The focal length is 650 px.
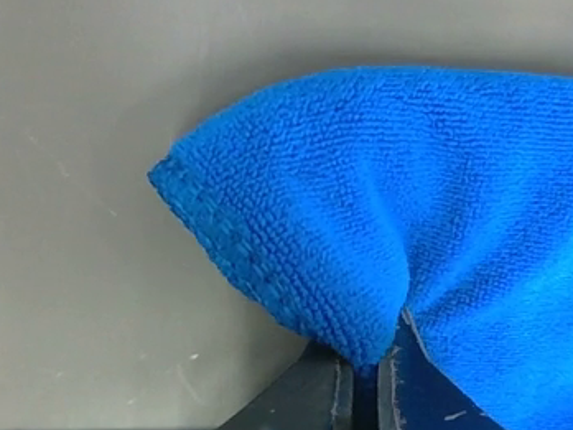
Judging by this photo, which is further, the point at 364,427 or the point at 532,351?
the point at 532,351

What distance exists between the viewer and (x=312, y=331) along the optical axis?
4.54 inches

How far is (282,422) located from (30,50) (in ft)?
0.253

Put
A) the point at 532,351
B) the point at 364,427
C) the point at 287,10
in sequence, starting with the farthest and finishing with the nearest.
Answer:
the point at 532,351, the point at 287,10, the point at 364,427

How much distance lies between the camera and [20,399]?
137 millimetres

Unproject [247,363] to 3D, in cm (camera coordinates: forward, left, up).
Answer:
(14.7, 0.8, -3.4)

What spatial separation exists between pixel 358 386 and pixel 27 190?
70mm

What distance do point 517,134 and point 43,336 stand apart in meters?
0.103

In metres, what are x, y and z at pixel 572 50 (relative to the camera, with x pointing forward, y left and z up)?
(0.138, -0.064, 0.037)

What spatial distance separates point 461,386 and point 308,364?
55 mm

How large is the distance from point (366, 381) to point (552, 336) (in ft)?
0.220

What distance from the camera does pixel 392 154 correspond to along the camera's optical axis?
11.8 centimetres

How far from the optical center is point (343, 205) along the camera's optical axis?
11.5 centimetres

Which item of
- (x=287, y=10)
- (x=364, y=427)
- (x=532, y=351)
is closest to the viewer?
(x=364, y=427)

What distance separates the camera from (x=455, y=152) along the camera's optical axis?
12.2 cm

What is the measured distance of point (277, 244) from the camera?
11.2cm

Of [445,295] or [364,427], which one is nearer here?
[364,427]

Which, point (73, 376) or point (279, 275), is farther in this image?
point (73, 376)

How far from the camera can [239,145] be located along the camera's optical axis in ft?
0.366

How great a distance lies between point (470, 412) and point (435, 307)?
52 mm

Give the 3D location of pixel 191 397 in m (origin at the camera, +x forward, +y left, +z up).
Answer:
(0.146, 0.021, -0.041)

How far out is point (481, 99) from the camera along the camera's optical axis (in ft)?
0.396

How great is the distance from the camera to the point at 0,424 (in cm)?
13.8
